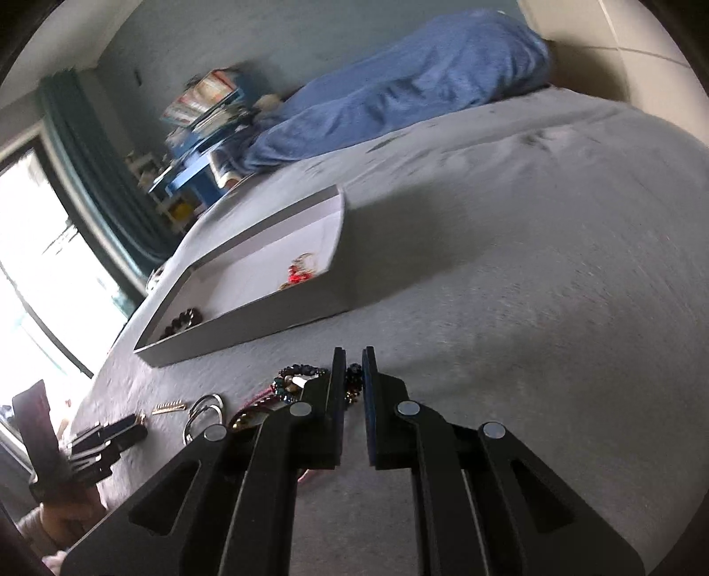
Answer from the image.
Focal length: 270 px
Q1. Which is more close to camera, the surface at (204, 190) or the surface at (187, 253)?
A1. surface at (187, 253)

Q2. The surface at (483, 254) to the surface at (421, 370), how far in metres? Leave out the unit.
A2. 0.10

Q3. Depth to the surface at (421, 370), please. [metres] Leave out the unit.
A3. 0.14

Q4. Is distance camera to the surface at (364, 159) smaller than 0.33m? True or false?
A4. false

